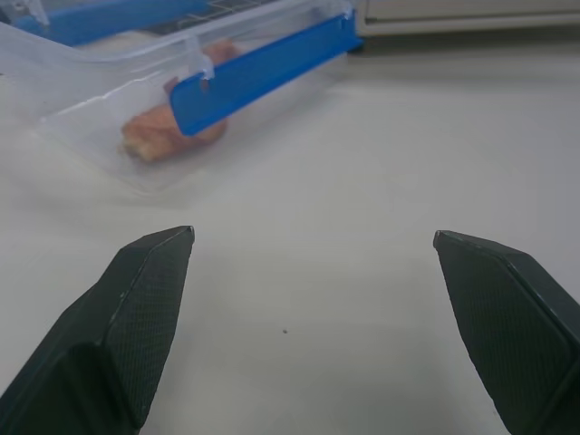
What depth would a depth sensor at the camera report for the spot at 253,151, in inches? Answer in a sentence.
Along the camera's viewing axis, the spot at 253,151 is 7.5 in out.

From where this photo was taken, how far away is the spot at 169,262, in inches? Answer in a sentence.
The spot at 169,262 sits 3.2 in from the camera.

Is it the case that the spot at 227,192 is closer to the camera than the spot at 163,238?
no

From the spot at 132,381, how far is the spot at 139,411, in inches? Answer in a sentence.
The segment joining the spot at 132,381 and the spot at 139,411 has a length of 0.3 in.

